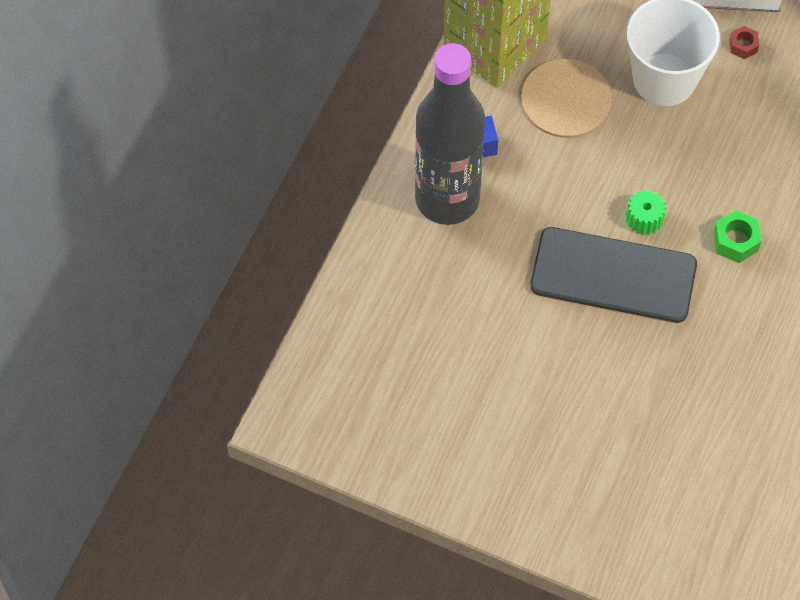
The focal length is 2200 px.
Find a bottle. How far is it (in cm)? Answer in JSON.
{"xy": [449, 142], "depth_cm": 188.9}
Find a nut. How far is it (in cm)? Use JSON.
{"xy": [747, 36], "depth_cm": 210.1}
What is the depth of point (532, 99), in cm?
207.2
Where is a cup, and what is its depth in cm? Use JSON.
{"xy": [670, 49], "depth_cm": 209.0}
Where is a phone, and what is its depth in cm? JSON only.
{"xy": [614, 274], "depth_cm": 198.3}
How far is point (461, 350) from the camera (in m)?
1.96
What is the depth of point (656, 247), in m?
2.00
